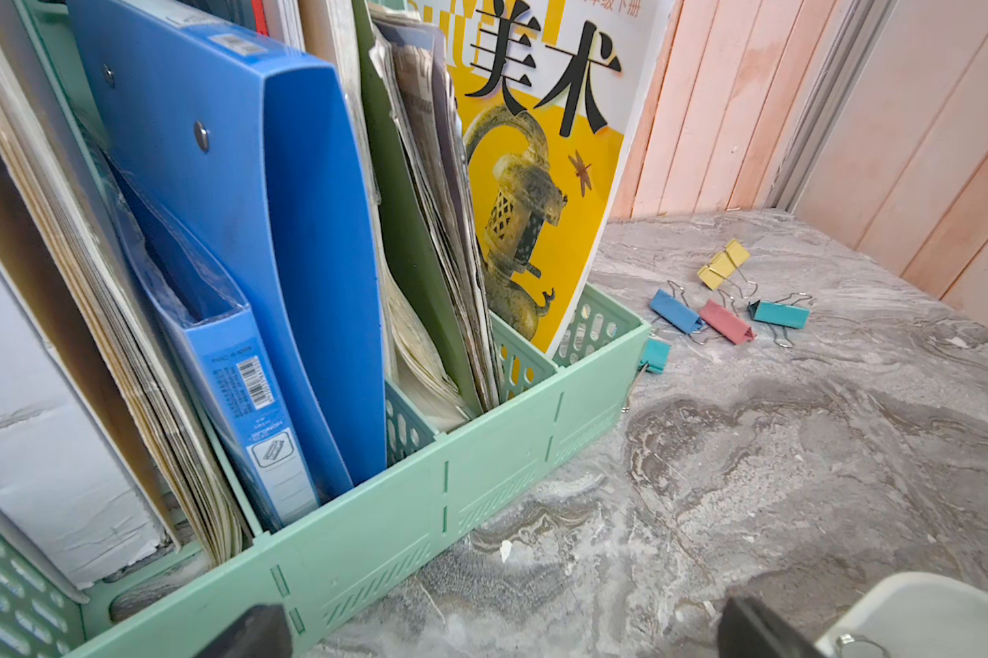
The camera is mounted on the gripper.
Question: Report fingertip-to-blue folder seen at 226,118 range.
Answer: 13.4 centimeters

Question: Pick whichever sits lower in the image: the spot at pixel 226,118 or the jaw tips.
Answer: the jaw tips

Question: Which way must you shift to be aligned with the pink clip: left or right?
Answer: right

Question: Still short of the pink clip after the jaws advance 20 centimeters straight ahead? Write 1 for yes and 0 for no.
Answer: 1

